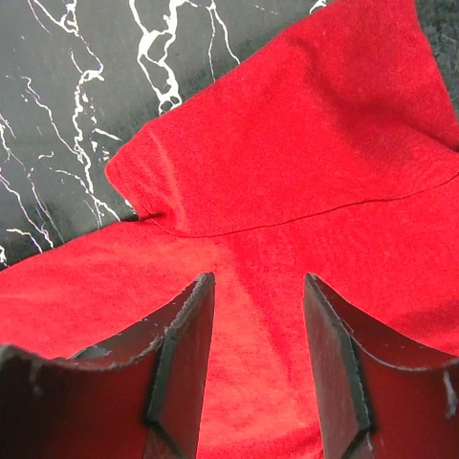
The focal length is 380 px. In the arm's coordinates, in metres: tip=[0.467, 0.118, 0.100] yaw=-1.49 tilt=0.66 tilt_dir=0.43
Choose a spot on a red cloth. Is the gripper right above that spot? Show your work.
Red cloth: at (319, 162)
Where the gripper would land: (294, 230)
Error right in the image ≈ 0.014 m
Error up in the image ≈ 0.041 m
Image right, in the arm's axes = (cos(yaw), sin(yaw)) = (cos(-1.49), sin(-1.49)) = (0.081, -0.997)
Image up, in the arm's axes = (-sin(yaw), cos(yaw)) = (0.997, 0.081)
Move = error right · image right + error up · image up = 0.014 · (0.081, -0.997) + 0.041 · (0.997, 0.081) = (0.042, -0.011) m
Goal = tip + move = (0.467, 0.118) + (0.042, -0.011) = (0.509, 0.107) m
Distance to move = √(0.042² + (-0.011)²) = 0.043 m
Lined up (within 0.02 m)? 0.043 ≥ 0.02, so no
